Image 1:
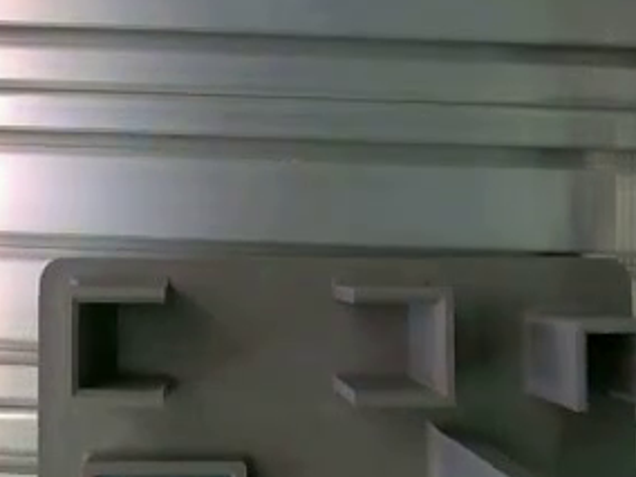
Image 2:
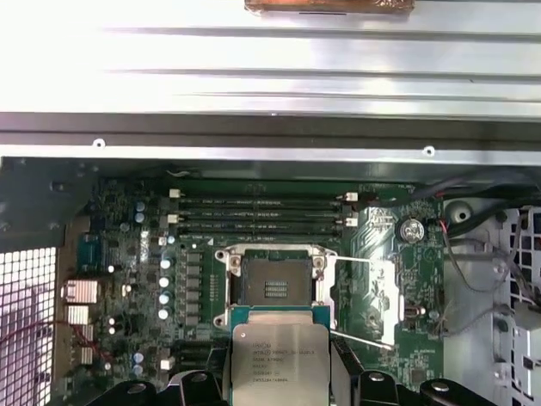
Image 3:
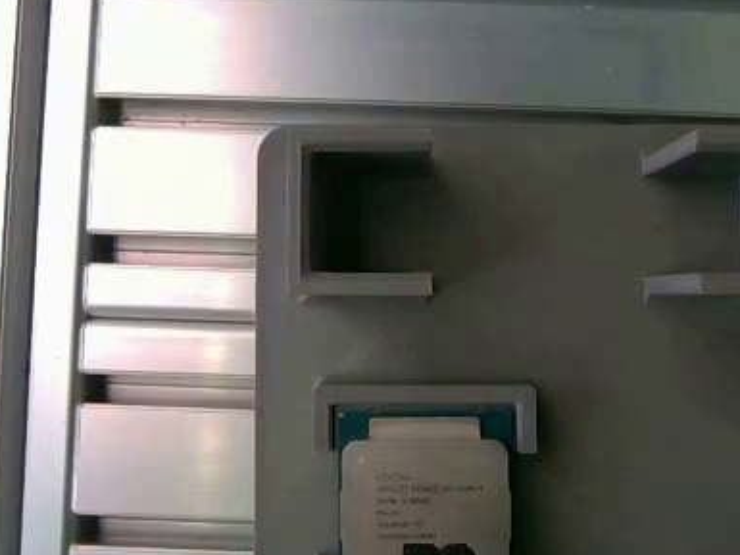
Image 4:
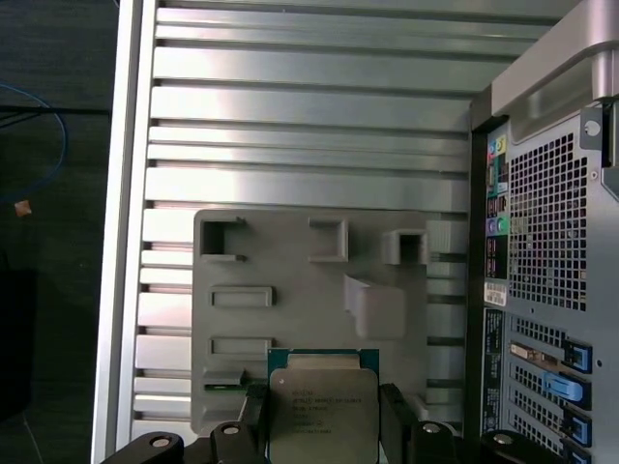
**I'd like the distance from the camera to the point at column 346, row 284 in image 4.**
353 mm

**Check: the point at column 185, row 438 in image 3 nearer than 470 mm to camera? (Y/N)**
Y

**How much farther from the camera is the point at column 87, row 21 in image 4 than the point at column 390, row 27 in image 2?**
930 mm

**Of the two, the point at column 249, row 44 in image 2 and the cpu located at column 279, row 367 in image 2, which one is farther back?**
the point at column 249, row 44 in image 2

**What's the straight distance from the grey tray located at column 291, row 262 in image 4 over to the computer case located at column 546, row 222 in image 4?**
206 mm

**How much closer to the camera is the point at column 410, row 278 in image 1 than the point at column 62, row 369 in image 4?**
858 mm

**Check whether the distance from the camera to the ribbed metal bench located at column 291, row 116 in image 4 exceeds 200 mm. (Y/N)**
Y

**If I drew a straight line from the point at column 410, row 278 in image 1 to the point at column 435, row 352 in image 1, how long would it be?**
43 mm

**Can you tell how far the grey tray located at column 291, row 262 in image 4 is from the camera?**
356 mm

